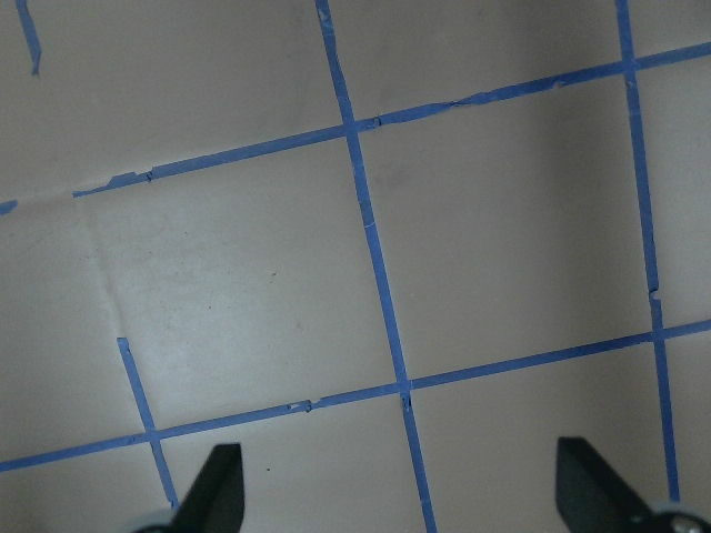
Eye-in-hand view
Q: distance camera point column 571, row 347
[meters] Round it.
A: 0.48 m
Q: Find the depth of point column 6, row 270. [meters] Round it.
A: 0.47 m
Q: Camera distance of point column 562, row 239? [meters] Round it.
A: 0.46 m
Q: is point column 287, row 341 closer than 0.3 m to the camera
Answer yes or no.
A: no
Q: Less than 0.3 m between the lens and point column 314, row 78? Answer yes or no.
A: no
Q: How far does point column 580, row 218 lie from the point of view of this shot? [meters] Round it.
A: 0.46 m
